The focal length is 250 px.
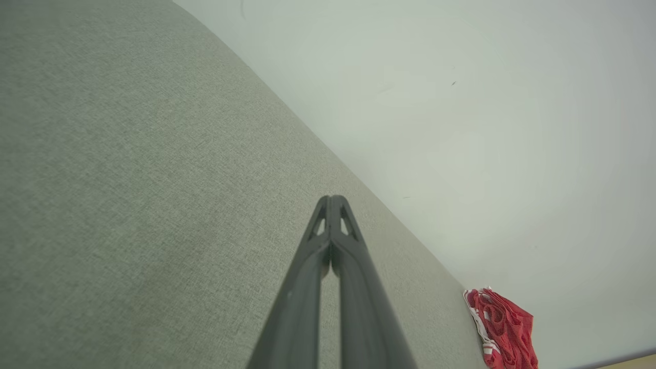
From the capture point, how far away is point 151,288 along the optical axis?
0.138 meters

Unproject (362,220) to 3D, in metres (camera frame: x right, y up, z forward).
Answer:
(0.049, -0.038, 0.356)

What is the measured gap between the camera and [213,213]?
0.188 meters

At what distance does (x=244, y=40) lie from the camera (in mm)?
489

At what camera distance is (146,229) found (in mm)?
150

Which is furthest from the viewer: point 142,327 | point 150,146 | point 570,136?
point 570,136

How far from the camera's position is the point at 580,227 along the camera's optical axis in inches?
26.16

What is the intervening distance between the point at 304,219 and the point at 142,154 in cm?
15.0

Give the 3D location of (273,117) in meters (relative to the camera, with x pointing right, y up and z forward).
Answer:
(-0.074, 0.104, 0.334)

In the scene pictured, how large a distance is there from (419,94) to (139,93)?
49.7cm

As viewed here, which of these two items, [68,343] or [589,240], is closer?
[68,343]

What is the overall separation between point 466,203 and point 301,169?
54.1cm

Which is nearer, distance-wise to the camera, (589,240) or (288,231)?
(288,231)

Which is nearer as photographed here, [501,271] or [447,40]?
[447,40]

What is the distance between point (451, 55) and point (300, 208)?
454 millimetres

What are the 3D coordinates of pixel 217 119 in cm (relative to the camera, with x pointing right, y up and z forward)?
(-11.2, 7.4, 24.5)

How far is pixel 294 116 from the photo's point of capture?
0.400 meters

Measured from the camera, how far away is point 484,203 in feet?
2.151

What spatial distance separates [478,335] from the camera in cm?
47.8

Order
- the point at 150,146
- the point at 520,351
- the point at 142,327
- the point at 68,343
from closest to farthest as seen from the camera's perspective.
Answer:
the point at 68,343, the point at 142,327, the point at 150,146, the point at 520,351

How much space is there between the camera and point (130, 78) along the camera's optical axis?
0.198m

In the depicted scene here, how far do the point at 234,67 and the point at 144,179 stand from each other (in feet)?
0.788

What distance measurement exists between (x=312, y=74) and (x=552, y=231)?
79.3 centimetres
